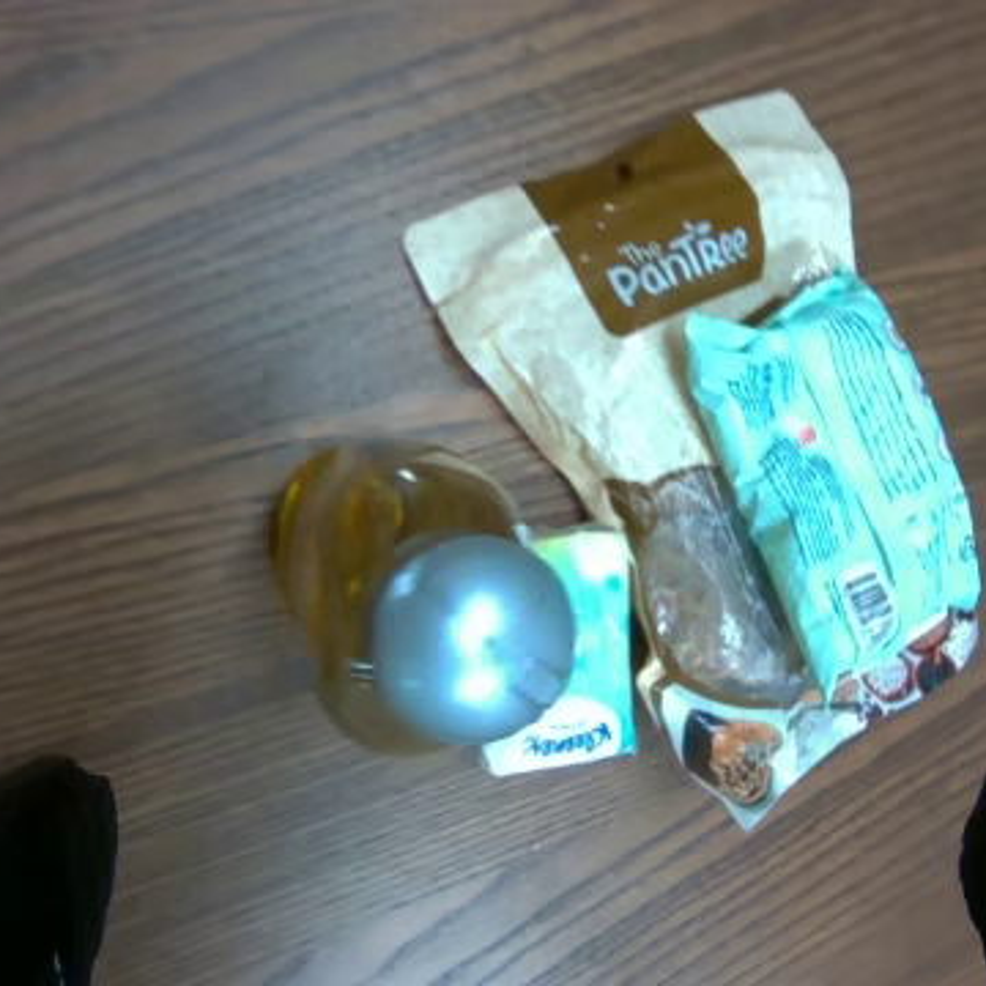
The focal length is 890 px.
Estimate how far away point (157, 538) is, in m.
0.266
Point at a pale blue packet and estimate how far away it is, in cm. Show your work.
Pixel: (820, 420)
Opposite edges: (752, 529), (947, 448)
Size in pixels = √((947 - 752)² + (529 - 448)²) = 211 px
Actual size ≈ 6.9 cm
Depth = focal length · actual size / size in pixels = 890 · 6.9 / 211 = 29.1 cm
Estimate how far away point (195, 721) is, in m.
0.271
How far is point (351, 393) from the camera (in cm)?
28.2
